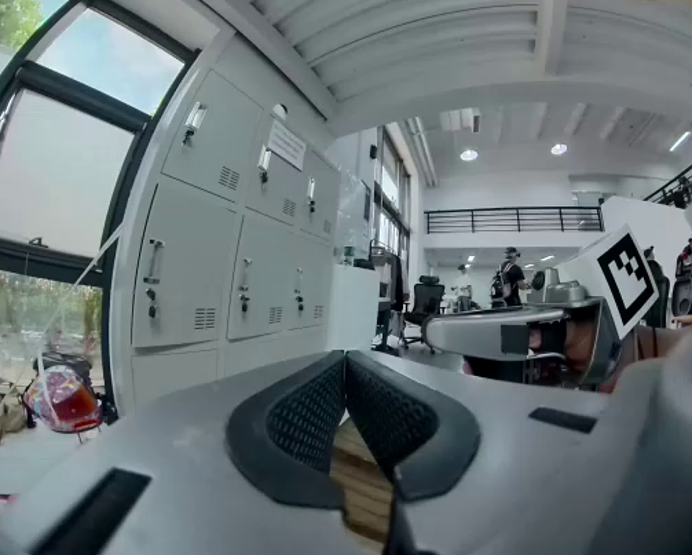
Looking through the camera, the lockers near (191, 270) are about 51 cm away.
Of pixel (308, 87) and pixel (237, 298), the one sitting further away is pixel (308, 87).
The image puts pixel (295, 241) at a depth of 88 cm.
